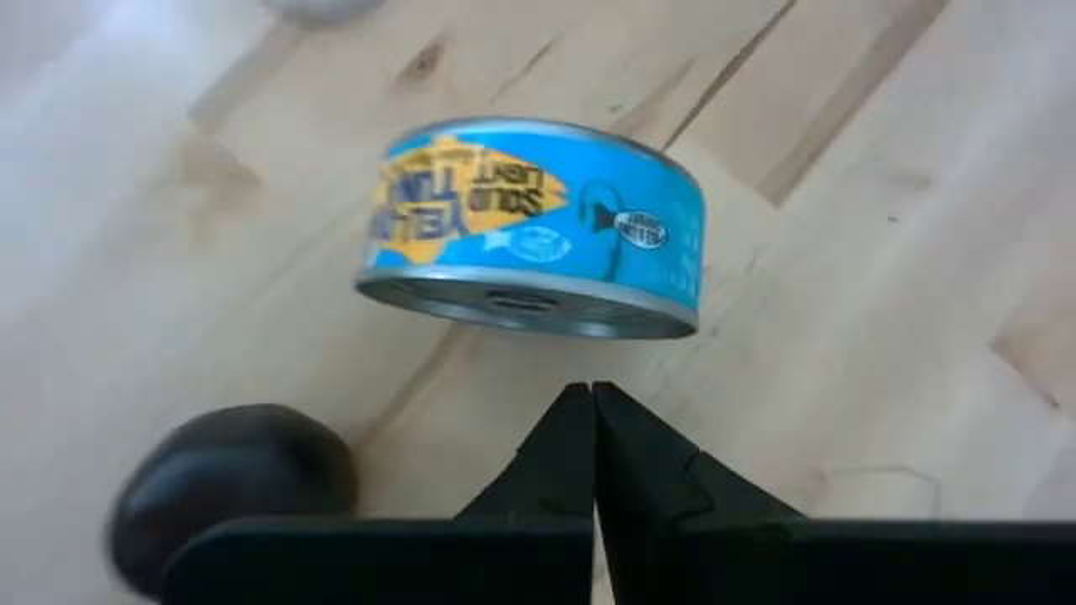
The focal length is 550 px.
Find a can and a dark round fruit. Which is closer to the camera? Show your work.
Can: at (540, 219), depth ≈ 10.0 cm
Dark round fruit: at (253, 462), depth ≈ 13.2 cm
Comparison: 10.0 < 13.2
Answer: can
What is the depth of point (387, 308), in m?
0.181
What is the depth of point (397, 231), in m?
0.109
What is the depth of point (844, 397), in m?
0.187
